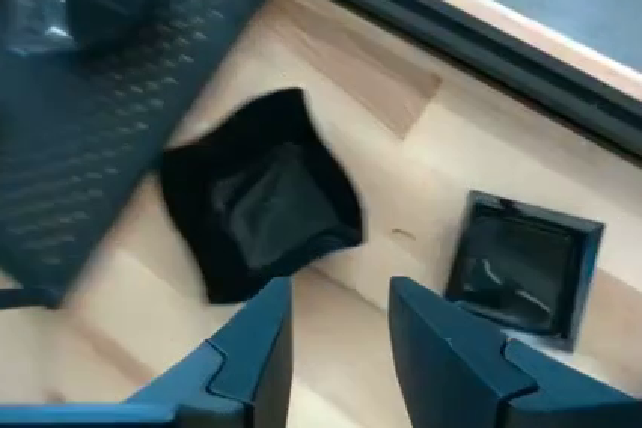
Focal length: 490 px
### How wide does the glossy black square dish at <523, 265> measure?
2.4 inches wide.

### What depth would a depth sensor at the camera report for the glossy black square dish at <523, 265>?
I'd say 9.2 inches.

